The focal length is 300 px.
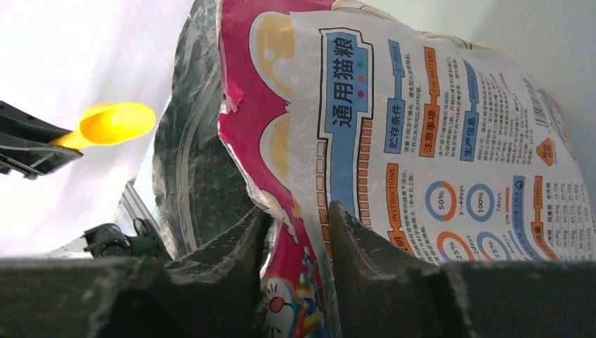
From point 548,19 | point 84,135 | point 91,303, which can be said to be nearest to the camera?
point 91,303

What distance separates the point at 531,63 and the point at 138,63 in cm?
89.0

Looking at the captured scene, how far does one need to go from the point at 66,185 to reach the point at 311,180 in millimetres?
979

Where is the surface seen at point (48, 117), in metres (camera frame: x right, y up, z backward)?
(-0.642, 0.133, -0.761)

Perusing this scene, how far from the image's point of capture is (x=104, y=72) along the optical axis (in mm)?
795

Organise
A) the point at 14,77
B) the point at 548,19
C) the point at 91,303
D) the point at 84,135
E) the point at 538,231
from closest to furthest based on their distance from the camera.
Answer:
1. the point at 91,303
2. the point at 538,231
3. the point at 548,19
4. the point at 84,135
5. the point at 14,77

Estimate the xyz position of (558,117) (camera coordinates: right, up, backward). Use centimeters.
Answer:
(21.0, 4.2, -24.3)

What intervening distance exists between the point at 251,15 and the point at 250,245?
0.111 metres

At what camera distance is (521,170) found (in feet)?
0.676

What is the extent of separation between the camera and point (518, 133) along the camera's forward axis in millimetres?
206

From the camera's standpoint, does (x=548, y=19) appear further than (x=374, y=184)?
Yes

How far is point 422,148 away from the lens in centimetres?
17.3

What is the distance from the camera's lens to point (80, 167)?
33.61 inches

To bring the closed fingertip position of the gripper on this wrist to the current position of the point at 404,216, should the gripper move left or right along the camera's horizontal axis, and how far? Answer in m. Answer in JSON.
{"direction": "right", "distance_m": 0.056}

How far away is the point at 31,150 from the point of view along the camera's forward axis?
441mm

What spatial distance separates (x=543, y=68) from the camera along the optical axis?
0.325 meters

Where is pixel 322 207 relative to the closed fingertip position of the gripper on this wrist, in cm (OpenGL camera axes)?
(1.1, 0.1, 1.1)

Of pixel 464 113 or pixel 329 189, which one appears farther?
pixel 464 113

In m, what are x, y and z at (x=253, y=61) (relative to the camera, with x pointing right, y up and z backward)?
(-0.021, 0.049, -0.137)

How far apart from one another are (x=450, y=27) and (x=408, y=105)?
1.024 ft

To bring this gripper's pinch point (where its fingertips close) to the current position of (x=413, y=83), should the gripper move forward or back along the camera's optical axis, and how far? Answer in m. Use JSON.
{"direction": "forward", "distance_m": 0.021}

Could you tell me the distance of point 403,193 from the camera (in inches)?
6.45

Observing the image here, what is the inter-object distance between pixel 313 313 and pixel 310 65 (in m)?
0.110

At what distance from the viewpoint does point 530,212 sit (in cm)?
20.7

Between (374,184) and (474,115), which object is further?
(474,115)

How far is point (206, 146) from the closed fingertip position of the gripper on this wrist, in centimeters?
7.4

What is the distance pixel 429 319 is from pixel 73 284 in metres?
0.040
